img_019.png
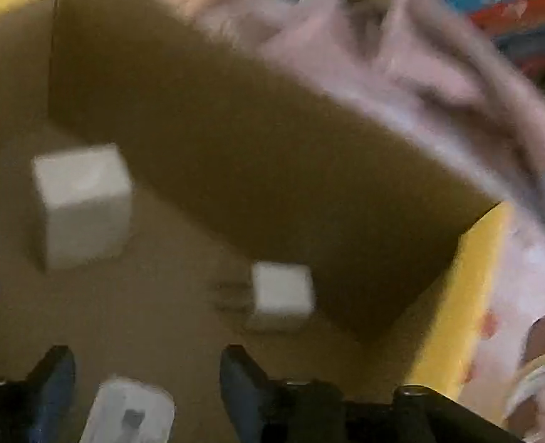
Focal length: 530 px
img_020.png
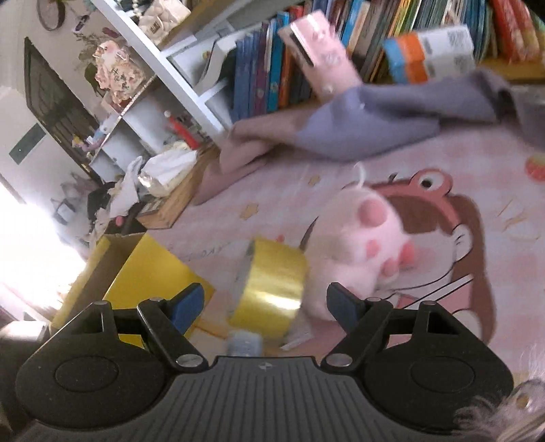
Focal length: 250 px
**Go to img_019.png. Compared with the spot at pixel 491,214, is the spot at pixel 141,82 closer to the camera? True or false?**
False

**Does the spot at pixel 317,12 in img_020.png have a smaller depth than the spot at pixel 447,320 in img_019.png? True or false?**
False

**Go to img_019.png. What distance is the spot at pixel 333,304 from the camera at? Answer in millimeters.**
271

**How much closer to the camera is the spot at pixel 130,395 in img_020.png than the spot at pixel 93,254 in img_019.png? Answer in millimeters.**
202

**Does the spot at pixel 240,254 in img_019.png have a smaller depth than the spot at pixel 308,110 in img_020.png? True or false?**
True

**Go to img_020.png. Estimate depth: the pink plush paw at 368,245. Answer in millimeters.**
166

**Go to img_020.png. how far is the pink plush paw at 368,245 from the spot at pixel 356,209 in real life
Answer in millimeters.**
27

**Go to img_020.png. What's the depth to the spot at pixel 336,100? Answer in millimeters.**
308

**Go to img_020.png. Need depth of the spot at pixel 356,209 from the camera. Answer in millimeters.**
168

